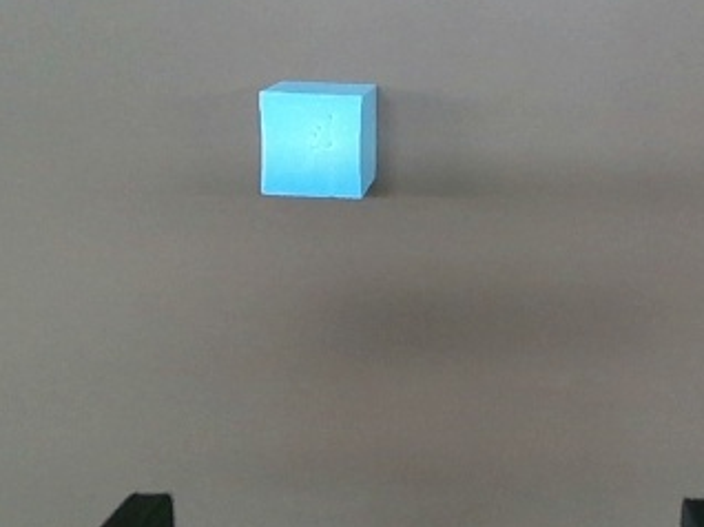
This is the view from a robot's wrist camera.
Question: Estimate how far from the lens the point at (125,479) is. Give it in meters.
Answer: 0.665 meters

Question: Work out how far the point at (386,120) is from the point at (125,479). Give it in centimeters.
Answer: 32.7 centimeters

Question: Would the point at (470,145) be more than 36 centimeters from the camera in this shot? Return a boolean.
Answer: True

